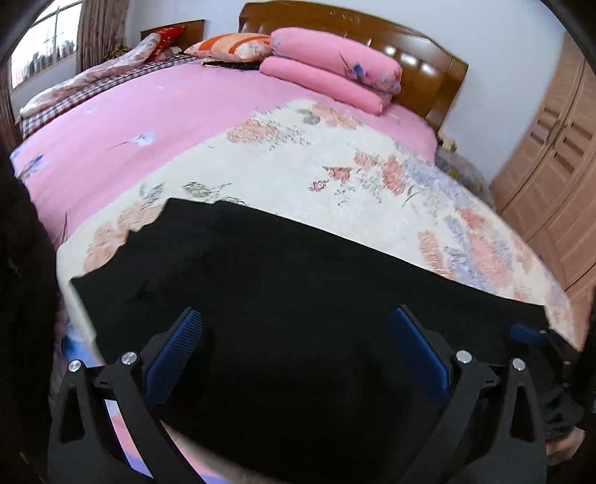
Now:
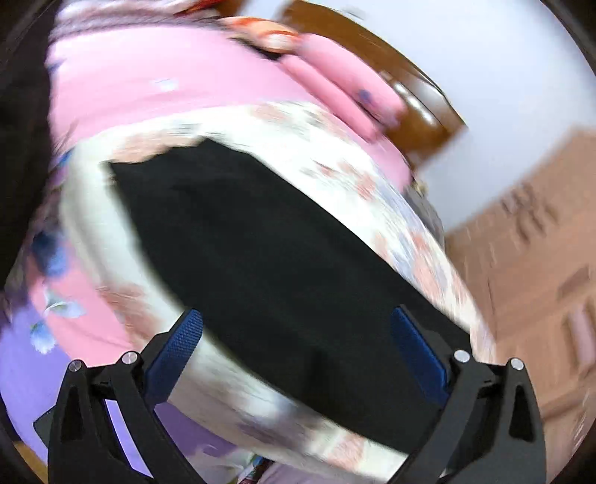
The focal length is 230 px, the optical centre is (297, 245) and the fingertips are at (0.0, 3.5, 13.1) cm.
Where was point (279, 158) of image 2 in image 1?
[275, 183]
